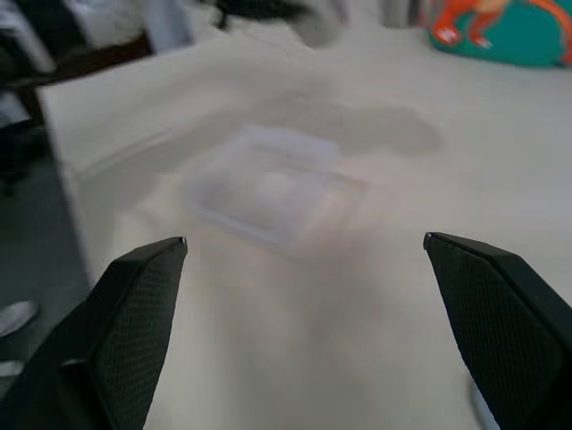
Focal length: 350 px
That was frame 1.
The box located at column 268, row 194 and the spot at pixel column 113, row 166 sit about 19.4 centimeters from each other.
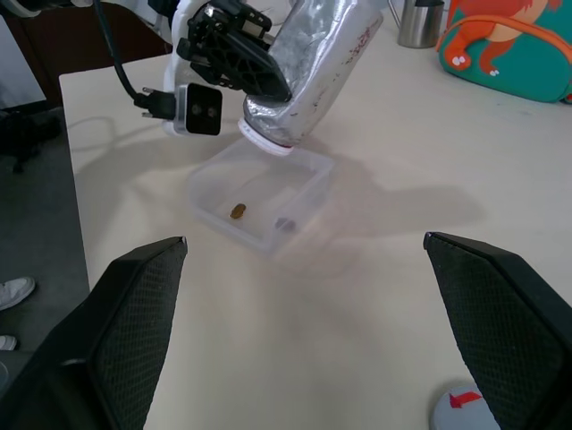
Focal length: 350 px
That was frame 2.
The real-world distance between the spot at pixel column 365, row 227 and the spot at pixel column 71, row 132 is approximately 40.0 centimeters.
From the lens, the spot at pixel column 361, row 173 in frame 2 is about 37.6 centimeters away.
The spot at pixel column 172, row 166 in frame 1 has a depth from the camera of 39.0 centimeters.
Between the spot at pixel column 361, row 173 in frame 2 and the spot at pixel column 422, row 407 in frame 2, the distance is 23.3 centimeters.
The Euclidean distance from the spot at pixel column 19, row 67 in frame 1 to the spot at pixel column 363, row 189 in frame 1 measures 30.6 centimeters.
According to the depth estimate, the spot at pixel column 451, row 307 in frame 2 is 8.9 centimeters from the camera.
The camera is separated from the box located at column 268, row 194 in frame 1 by 33.7 centimeters.
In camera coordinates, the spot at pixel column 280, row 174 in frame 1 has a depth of 35.8 centimeters.
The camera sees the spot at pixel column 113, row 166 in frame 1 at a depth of 40.2 centimeters.
